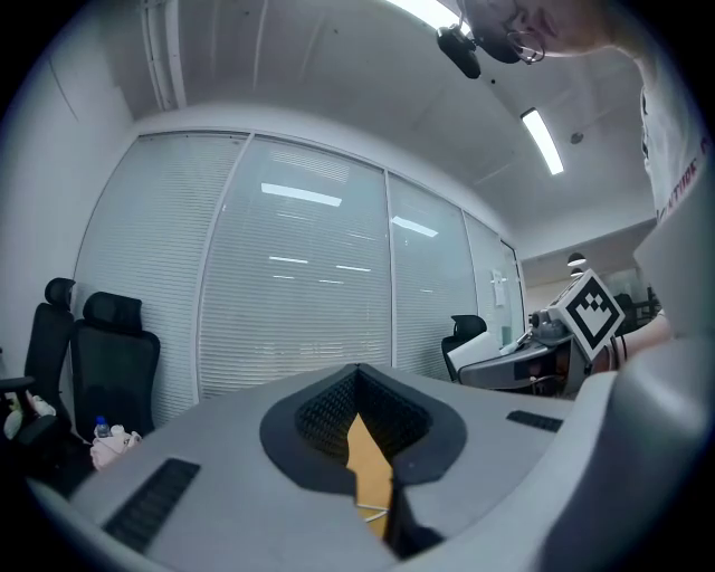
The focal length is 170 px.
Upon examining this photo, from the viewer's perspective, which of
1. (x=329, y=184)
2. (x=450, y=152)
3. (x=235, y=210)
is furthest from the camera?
(x=450, y=152)

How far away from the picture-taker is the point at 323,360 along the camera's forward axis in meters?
0.824

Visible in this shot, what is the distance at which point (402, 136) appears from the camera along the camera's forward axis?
156.9 centimetres

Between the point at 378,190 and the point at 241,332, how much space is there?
1.290 m

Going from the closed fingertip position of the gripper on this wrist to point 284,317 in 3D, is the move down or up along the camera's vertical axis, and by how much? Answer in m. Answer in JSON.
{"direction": "down", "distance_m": 0.117}

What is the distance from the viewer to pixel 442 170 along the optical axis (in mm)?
1756

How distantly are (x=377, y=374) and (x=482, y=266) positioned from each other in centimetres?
212.1

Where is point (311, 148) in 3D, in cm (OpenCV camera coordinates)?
(-33.7, -100.7, 102.9)

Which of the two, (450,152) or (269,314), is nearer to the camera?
(269,314)

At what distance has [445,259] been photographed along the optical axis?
1.361 metres

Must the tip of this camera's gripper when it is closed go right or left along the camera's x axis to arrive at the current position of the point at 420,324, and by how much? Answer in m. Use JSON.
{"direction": "right", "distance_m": 0.437}

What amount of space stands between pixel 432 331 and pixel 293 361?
960 millimetres

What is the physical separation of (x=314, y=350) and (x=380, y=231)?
85.4 cm

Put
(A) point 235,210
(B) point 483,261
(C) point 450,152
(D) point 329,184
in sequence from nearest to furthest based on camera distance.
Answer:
1. (A) point 235,210
2. (D) point 329,184
3. (B) point 483,261
4. (C) point 450,152

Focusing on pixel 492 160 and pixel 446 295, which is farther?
pixel 492 160

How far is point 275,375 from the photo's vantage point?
0.714m

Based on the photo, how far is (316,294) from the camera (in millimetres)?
875

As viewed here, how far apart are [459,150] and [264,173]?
2.902 metres

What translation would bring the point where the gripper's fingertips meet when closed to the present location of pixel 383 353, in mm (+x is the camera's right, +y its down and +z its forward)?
(156, 372, 858)

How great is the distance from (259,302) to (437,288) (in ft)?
3.985

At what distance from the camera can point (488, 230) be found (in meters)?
1.961

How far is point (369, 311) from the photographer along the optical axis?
0.980 m

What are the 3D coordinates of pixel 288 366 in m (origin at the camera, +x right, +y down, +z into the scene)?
(-0.335, 0.413, 0.749)

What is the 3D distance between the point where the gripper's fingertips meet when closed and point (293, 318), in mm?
776

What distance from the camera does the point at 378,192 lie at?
3.911ft

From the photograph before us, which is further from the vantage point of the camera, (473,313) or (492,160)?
(492,160)

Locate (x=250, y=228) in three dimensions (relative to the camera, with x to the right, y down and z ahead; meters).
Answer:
(-0.562, -0.293, 0.786)
